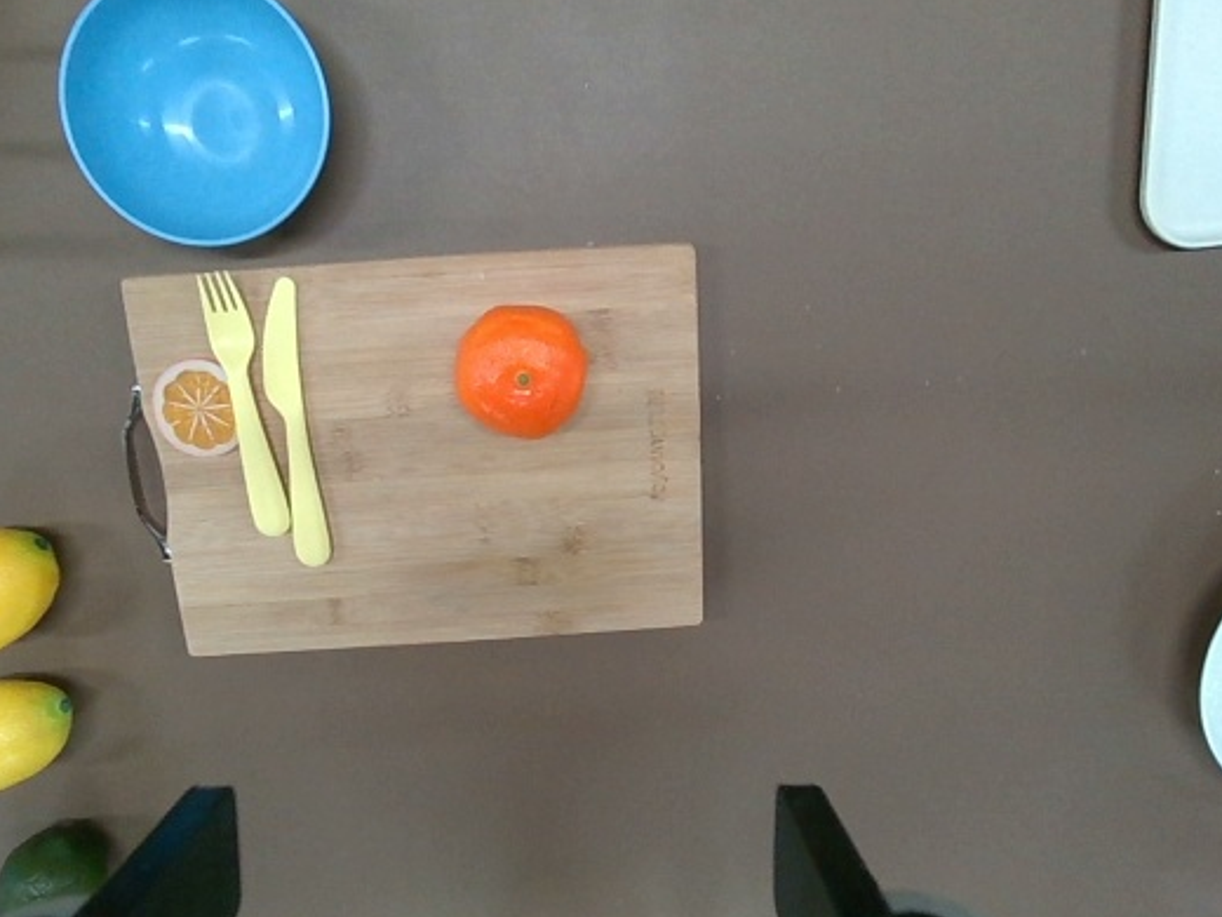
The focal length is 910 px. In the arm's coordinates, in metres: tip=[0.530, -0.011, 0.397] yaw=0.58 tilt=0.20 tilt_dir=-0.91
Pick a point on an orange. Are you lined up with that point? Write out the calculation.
Orange: at (520, 363)
Spot straight below the gripper: (535, 399)
Error right in the picture ≈ -0.007 m
Error up in the picture ≈ 0.019 m
Picture right, in the arm's axes = (cos(yaw), sin(yaw)) = (cos(0.58), sin(0.58)) = (0.836, 0.548)
Picture up, in the arm's axes = (-sin(yaw), cos(yaw)) = (-0.548, 0.836)
Move = error right × picture right + error up × picture up = -0.007 × (0.836, 0.548) + 0.019 × (-0.548, 0.836) = (-0.016, 0.012) m
New position = tip + move = (0.530, -0.011) + (-0.016, 0.012) = (0.514, 0.001) m
Length of the move = √((-0.016)² + 0.012²) = 0.02000 m
Lined up (within 0.02 m)? 0.02000 ≥ 0.02, so no
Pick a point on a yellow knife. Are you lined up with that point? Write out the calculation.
Yellow knife: at (280, 339)
Spot straight below the gripper: (535, 399)
Error right in the picture ≈ -0.146 m
Error up in the picture ≈ 0.027 m
Picture right, in the arm's axes = (cos(yaw), sin(yaw)) = (cos(0.58), sin(0.58)) = (0.836, 0.548)
Picture up, in the arm's axes = (-sin(yaw), cos(yaw)) = (-0.548, 0.836)
Move = error right × picture right + error up × picture up = -0.146 × (0.836, 0.548) + 0.027 × (-0.548, 0.836) = (-0.137, -0.057) m
New position = tip + move = (0.530, -0.011) + (-0.137, -0.057) = (0.393, -0.068) m
Length of the move = √((-0.137)² + (-0.057)²) = 0.148 m
Lined up (within 0.02 m)? 0.148 ≥ 0.02, so no
